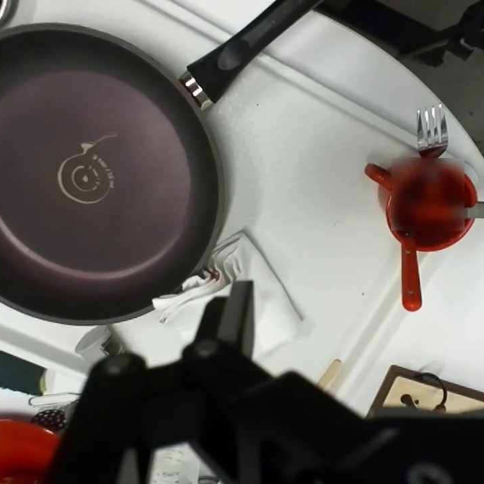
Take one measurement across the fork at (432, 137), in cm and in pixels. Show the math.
Physical size ≈ 4.7 cm
Opposite edges: (431, 107), (433, 157)
Size in the image = sqrt((433 - 431)^2 + (157 - 107)^2) = 50 px
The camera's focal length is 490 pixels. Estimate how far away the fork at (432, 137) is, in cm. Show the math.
Depth = focal length * physical size / size in the image = 490 * 4.7 / 50 = 46.1 cm
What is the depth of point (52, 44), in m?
0.49
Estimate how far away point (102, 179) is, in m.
0.56
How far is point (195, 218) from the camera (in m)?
0.56
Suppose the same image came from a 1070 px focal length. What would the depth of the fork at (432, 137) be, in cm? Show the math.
Depth = focal length * physical size / size in the image = 1070 * 4.7 / 50 = 100.6 cm
